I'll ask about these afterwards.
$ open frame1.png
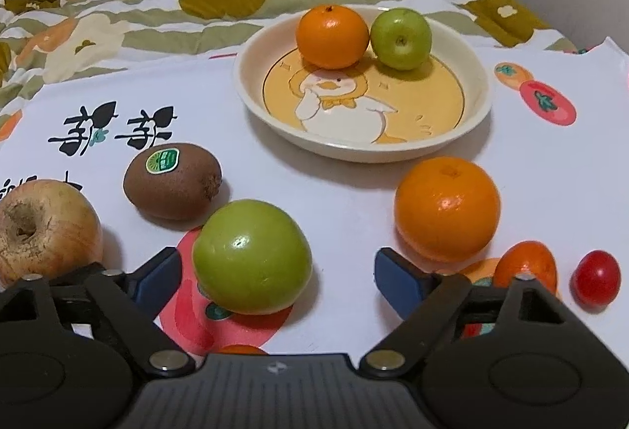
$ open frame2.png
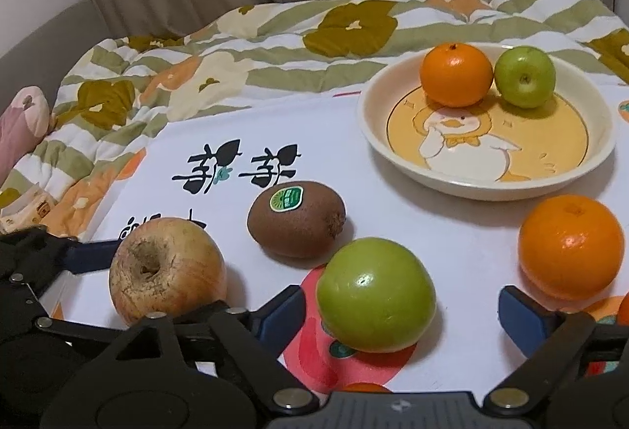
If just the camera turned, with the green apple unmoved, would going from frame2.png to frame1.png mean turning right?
Yes
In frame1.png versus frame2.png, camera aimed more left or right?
Right
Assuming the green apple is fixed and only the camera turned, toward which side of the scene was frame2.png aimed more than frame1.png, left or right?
Left
